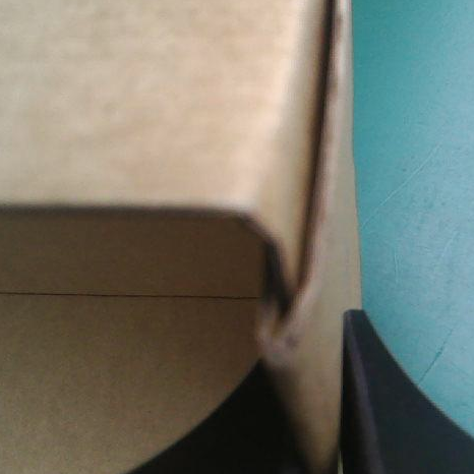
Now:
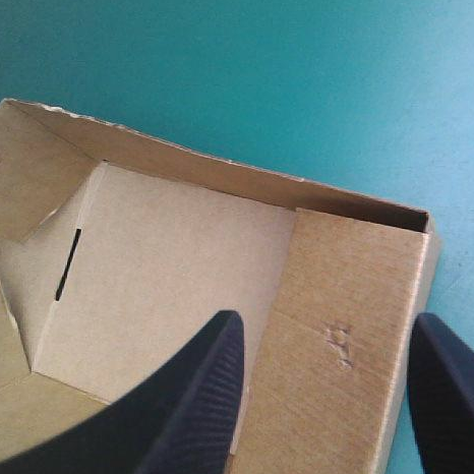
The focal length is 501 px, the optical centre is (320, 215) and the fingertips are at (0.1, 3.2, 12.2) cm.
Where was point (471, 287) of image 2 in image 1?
[415, 193]
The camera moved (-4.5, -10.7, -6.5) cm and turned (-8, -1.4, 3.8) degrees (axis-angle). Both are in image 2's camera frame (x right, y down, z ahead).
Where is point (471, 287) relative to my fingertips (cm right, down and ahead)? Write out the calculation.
Match in image 1: (415, 193)
Lens distortion: small
Without the rotation = (415, 193) rotated by (8, 1.4, -3.8) degrees = (425, 115)
Shift in y = 115 - 287 = -172 px
Pixels from centre = 115 - 215 = -100 px
Depth = (focal length × move down - pixels from centre × move ahead) / shift = (501 × (-10.7) - (-100) × (-6.5)) / (-172) = (-5360.7 - 650) / (-172) = -6010.7 / (-172) = 34.9 cm
Right of the camera = (x - centre x) × depth / focal length = (471 - 320) × 34.9 / 501 = 10.5 cm
Down from the camera = (y - centre y) × depth / focal length = (287 - 215) × 34.9 / 501 = 5.0 cm
From the fingertips = (right, down, depth) - fingertips = (10.5, 5.0, 34.9) - (0.1, 3.2, 12.2) = (10.4, 1.8, 22.7) cm
Would the fingertips close on that exact spot? no
